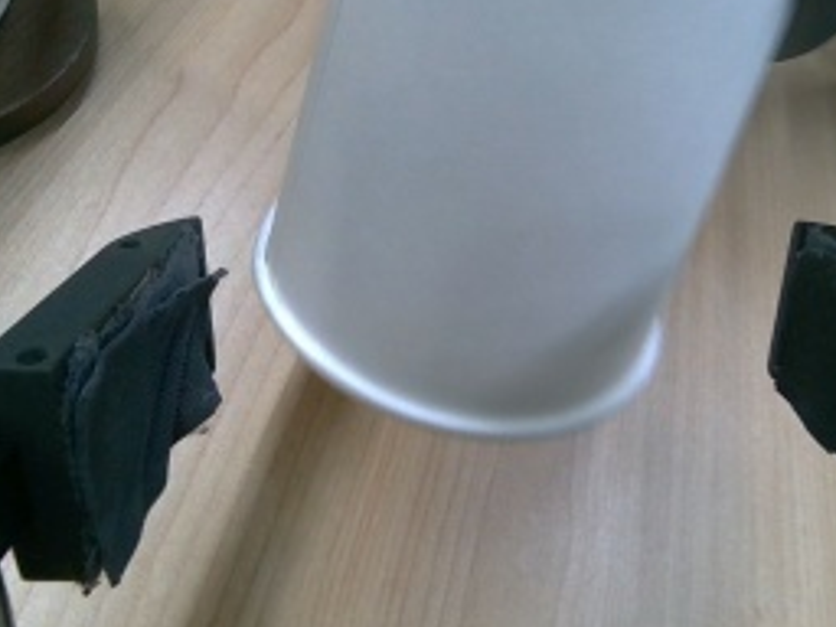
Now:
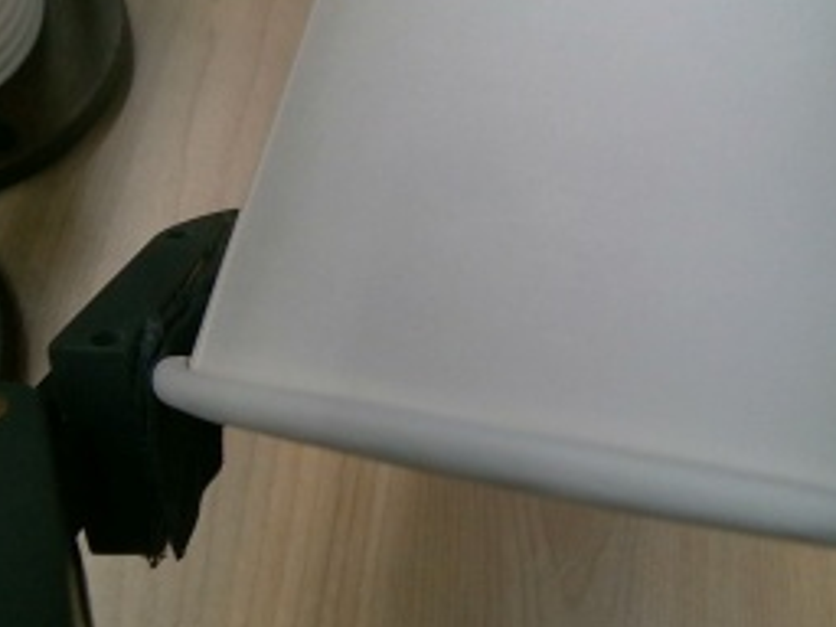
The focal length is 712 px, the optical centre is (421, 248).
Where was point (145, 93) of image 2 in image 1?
[92, 115]
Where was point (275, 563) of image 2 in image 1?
out of view
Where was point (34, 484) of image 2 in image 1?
on the gripper
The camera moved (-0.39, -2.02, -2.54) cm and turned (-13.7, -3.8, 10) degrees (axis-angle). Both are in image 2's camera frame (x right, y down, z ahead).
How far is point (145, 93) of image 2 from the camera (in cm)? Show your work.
Match in image 1: (92, 115)
Lens distortion: small
Without the rotation = (92, 115) rotated by (13.7, 3.8, -10) degrees = (95, -6)
Parallax in y = -6 − 93 = -99 px
Pixels from centre = -6 − 248 = -254 px
Depth = (focal length × move down − pixels from centre × move ahead) ÷ parallax = (712 × (-2.02) − (-254) × (-2.54)) ÷ (-99) = (-1438.24 − 645.16) ÷ (-99) = -2083.4 ÷ (-99) = 21.0 cm
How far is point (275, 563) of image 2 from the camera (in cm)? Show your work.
Match in image 1: out of view, so can't triangulate
Depth ≈ 17.1 cm
